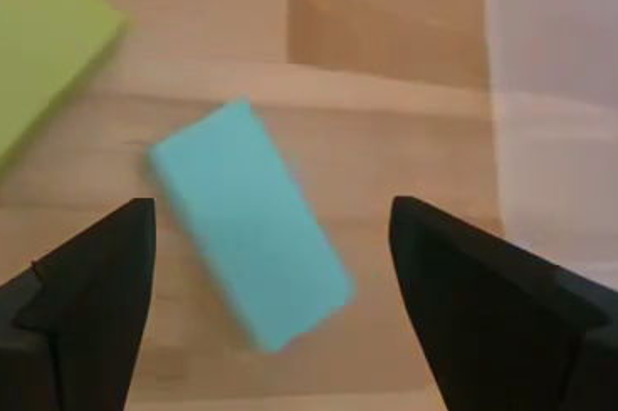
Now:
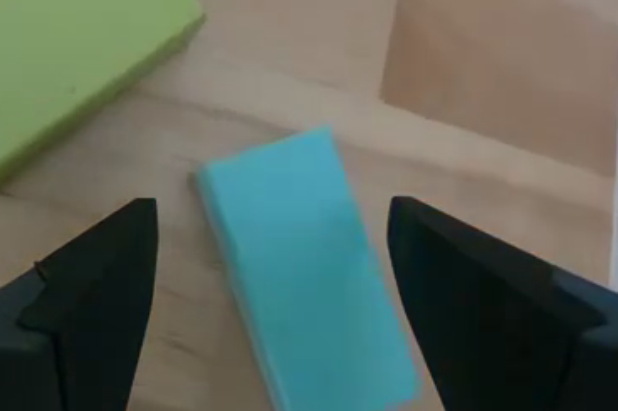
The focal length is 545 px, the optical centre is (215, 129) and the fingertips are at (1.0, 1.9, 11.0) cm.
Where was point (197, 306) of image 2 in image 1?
[167, 263]
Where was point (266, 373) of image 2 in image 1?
[235, 310]
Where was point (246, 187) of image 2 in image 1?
[190, 161]
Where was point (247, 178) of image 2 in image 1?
[190, 153]
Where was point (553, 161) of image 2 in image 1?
[439, 88]
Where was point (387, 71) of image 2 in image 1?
[290, 36]
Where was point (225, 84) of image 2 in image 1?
[153, 73]
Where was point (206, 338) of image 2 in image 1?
[181, 288]
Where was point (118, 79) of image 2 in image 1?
[62, 90]
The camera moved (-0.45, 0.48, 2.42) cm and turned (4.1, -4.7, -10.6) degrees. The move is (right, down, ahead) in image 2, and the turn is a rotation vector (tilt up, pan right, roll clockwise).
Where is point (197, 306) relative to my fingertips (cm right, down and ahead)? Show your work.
Same point in image 1: (167, 263)
Lens distortion: small
With the camera's turn undone = (167, 263) rotated by (-4.1, 4.7, 10.6) degrees = (183, 297)
Parallax in x = 183 − 197 = -14 px
Pixels from centre = 183 − 215 = -32 px
Depth = (focal length × move right − pixels from centre × move ahead) ÷ parallax = (545 × (-0.45) − (-32) × 2.42) ÷ (-14) = (-245.25 − (-77.44)) ÷ (-14) = -167.81 ÷ (-14) = 12.0 cm
Right of the camera = (x − centre x) × depth ÷ focal length = (197 − 215) × 12.0 ÷ 545 = -0.4 cm
Down from the camera = (y − centre y) × depth ÷ focal length = (306 − 129) × 12.0 ÷ 545 = 3.9 cm
From the fingertips = (right, down, depth) − fingertips = (-0.4, 3.9, 12.0) − (1.0, 1.9, 11.0) = (-1.4, 2.0, 1.0) cm
Between the fingers? no
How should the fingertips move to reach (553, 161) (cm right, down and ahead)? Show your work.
Same point in image 1: (439, 88)
Lens distortion: small
With the camera's turn undone = (439, 88) rotated by (-4.1, 4.7, 10.6) degrees = (493, 174)
Parallax in x = 493 − 553 = -60 px
Pixels from centre = 493 − 215 = 278 px
Depth = (focal length × move right − pixels from centre × move ahead) ÷ parallax = (545 × (-0.45) − 278 × 2.42) ÷ (-60) = (-245.25 − 672.76) ÷ (-60) = -918.01 ÷ (-60) = 15.3 cm
Right of the camera = (x − centre x) × depth ÷ focal length = (553 − 215) × 15.3 ÷ 545 = 9.5 cm
Down from the camera = (y − centre y) × depth ÷ focal length = (161 − 129) × 15.3 ÷ 545 = 0.9 cm
From the fingertips = (right, down, depth) − fingertips = (9.5, 0.9, 15.3) − (1.0, 1.9, 11.0) = (8.5, -1.0, 4.3) cm
Between the fingers? no
